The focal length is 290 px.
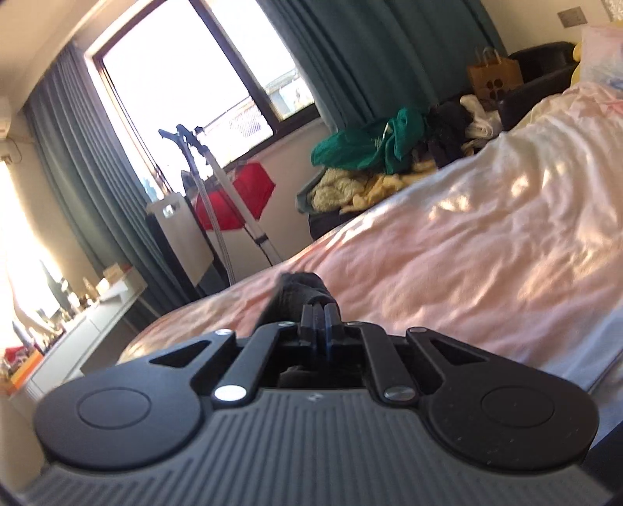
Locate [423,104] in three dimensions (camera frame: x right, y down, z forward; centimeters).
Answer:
(56.3, -73.5, 135.3)

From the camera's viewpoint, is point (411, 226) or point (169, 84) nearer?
point (411, 226)

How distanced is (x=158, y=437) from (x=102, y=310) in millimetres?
1651

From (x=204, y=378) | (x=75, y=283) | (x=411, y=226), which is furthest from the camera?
(x=75, y=283)

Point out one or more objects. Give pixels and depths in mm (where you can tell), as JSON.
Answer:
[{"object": "pink bed sheet", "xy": [487, 249], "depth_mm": 287}, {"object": "black jeans", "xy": [300, 290]}]

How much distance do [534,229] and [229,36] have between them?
184.5cm

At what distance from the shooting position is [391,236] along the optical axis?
0.41 meters

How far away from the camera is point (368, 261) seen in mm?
388

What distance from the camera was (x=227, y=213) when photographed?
1.22 meters

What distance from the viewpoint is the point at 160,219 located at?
2.926ft

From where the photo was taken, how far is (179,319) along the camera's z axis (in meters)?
0.52

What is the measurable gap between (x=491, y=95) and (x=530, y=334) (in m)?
1.44

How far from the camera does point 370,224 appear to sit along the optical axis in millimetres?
454

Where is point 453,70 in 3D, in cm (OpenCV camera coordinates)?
(75.2, -95.1, 127.9)

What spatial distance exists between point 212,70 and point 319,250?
5.248ft

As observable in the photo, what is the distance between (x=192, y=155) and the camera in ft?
3.36

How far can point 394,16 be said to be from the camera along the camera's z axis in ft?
3.85

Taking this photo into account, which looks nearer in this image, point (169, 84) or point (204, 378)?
point (204, 378)
